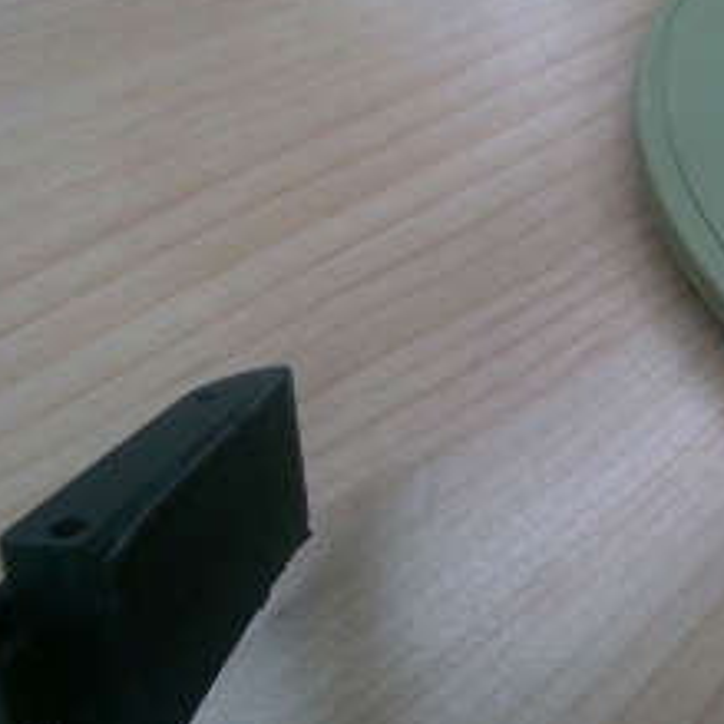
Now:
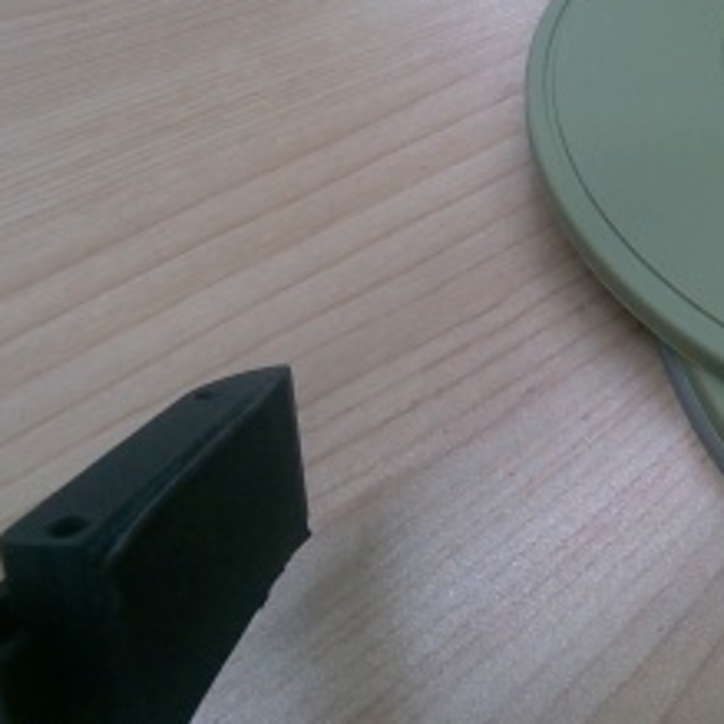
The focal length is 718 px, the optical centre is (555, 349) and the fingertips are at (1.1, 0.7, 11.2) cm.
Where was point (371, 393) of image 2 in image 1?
[432, 353]
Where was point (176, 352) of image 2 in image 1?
[234, 312]
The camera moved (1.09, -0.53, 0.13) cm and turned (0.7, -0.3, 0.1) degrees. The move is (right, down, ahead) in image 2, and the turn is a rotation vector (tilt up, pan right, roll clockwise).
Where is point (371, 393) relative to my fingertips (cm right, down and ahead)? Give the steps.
In image 1: (432, 353)
Lens distortion: small
With the camera's turn undone = (432, 353) rotated by (-0.7, 0.3, -0.1) degrees = (436, 362)
Disparity in x = 436 − 371 = 65 px
Pixels from centre = 436 − 555 = -119 px
Depth = (focal length × move right − pixels from centre × move ahead) / disparity = (718 × 1.09 − (-119) × 0.13) / 65 = (782.62 − (-15.47)) / 65 = 798.09 / 65 = 12.3 cm
Right of the camera = (x − centre x) × depth / focal length = (371 − 555) × 12.3 / 718 = -3.2 cm
Down from the camera = (y − centre y) × depth / focal length = (393 − 349) × 12.3 / 718 = 0.8 cm
From the fingertips = (right, down, depth) − fingertips = (-3.2, 0.8, 12.3) − (1.1, 0.7, 11.2) = (-4.3, 0.1, 1.1) cm
If I closed now, would that point be between the fingertips? maybe
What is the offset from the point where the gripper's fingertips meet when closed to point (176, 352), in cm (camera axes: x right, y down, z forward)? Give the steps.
In image 1: (234, 312)
Lens distortion: small
With the camera's turn undone = (234, 312) rotated by (-0.7, 0.3, -0.1) degrees = (239, 321)
Disparity in x = 239 − 176 = 63 px
Pixels from centre = 239 − 555 = -316 px
Depth = (focal length × move right − pixels from centre × move ahead) / disparity = (718 × 1.09 − (-316) × 0.13) / 63 = (782.62 − (-41.08)) / 63 = 823.7 / 63 = 13.1 cm
Right of the camera = (x − centre x) × depth / focal length = (176 − 555) × 13.1 / 718 = -6.9 cm
Down from the camera = (y − centre y) × depth / focal length = (352 − 349) × 13.1 / 718 = 0.1 cm
From the fingertips = (right, down, depth) − fingertips = (-6.9, 0.1, 13.1) − (1.1, 0.7, 11.2) = (-8.0, -0.6, 1.9) cm
If I closed now, would that point be between the fingertips? no
